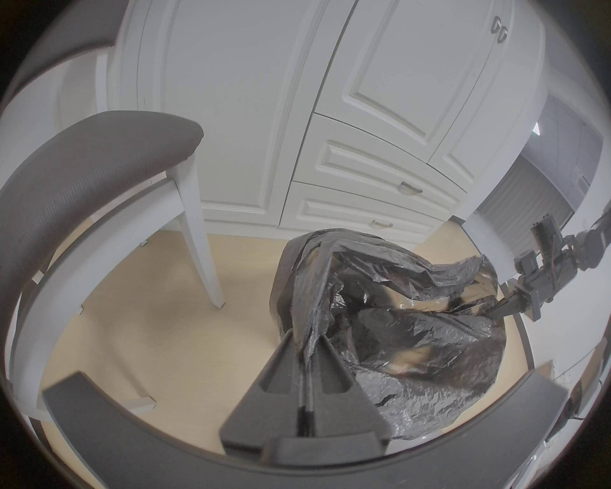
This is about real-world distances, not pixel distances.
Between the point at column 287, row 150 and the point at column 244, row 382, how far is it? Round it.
57 cm or so.
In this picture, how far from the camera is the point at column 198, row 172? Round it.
I'd estimate 36 cm.
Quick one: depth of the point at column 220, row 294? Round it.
37 cm.
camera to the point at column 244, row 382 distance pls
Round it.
Roughly 31 cm.
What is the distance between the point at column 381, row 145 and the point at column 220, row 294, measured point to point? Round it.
They're about 56 cm apart.
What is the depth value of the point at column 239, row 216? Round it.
50 cm or so.
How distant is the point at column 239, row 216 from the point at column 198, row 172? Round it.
About 18 cm.
